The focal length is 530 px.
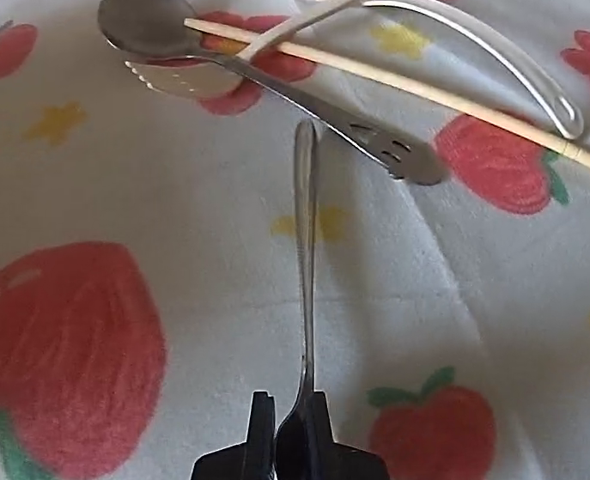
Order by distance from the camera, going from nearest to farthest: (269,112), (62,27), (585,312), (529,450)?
(529,450), (585,312), (269,112), (62,27)

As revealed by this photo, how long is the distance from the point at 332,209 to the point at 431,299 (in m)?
0.043

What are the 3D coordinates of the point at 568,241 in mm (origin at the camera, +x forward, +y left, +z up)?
(161, -92, 1)

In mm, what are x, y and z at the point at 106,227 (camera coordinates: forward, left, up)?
(167, 62, 5)

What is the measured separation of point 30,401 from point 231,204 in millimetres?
88

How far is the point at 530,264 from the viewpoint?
0.157 m

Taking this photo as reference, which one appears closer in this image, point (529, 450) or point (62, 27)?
point (529, 450)

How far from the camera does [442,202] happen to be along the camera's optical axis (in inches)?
6.68

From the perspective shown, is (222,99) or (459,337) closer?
(459,337)

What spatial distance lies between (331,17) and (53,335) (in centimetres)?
17.6

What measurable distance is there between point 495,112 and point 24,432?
19.4cm

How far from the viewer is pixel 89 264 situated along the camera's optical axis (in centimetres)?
15.9

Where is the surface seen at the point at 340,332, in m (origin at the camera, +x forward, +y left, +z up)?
(0.146, -0.013, -0.026)

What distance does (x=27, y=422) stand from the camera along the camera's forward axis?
13.2 cm

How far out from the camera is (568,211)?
0.550ft

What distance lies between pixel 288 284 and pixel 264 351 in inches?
0.86

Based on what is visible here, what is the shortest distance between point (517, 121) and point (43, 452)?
195 mm

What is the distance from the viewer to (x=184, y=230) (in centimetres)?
16.5

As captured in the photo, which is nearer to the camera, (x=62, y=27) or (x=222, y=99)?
(x=222, y=99)

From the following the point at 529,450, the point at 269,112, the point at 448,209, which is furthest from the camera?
the point at 269,112

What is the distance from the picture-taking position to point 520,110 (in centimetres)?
19.4

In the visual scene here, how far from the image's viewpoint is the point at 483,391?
136mm

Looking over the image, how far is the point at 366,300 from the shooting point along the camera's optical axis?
151 millimetres
